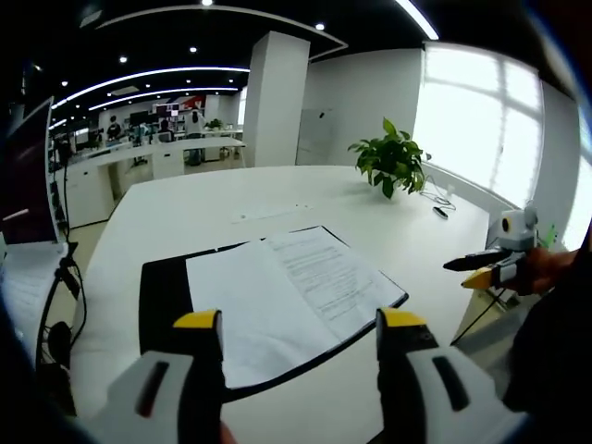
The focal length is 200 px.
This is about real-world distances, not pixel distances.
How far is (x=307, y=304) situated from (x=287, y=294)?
0.041 meters

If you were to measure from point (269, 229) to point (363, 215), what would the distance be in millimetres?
357

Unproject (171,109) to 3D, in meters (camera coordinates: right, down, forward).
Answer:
(-3.134, -2.781, 3.458)

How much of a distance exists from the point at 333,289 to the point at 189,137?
4546 millimetres

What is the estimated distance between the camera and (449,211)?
90.7 centimetres

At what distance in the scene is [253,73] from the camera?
2.351 meters

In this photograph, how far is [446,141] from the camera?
5.526ft

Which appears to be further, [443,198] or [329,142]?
[329,142]

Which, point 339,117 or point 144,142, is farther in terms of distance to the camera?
point 144,142

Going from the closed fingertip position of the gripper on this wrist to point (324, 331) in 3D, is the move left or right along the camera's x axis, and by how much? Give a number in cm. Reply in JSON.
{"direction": "right", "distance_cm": 3.6}

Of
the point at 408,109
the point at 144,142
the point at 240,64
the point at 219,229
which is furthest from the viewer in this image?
the point at 240,64

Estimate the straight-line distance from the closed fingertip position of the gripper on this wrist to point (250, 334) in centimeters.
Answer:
18.9

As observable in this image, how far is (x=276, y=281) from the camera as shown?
0.352 m

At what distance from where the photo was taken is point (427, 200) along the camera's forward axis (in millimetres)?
1022

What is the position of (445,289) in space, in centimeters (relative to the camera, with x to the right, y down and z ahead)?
(36.5, 16.6, 36.2)

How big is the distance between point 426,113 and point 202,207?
2616 millimetres

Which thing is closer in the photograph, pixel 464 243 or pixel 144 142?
pixel 464 243

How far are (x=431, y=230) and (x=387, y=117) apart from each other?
2278 millimetres

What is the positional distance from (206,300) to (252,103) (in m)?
2.998

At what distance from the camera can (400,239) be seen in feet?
1.834

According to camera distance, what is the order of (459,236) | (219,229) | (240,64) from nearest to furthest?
(219,229) → (459,236) → (240,64)

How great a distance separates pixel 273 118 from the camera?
102.33 inches

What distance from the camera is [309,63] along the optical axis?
306.4 centimetres

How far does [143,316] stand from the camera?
22.5 cm

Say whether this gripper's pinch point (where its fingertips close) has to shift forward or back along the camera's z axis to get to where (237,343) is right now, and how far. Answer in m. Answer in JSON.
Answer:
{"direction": "forward", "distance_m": 0.117}

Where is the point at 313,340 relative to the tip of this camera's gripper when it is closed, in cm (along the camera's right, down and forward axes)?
(1.8, 11.6, 13.4)

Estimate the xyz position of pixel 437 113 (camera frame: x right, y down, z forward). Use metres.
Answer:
(1.696, -1.334, 1.657)
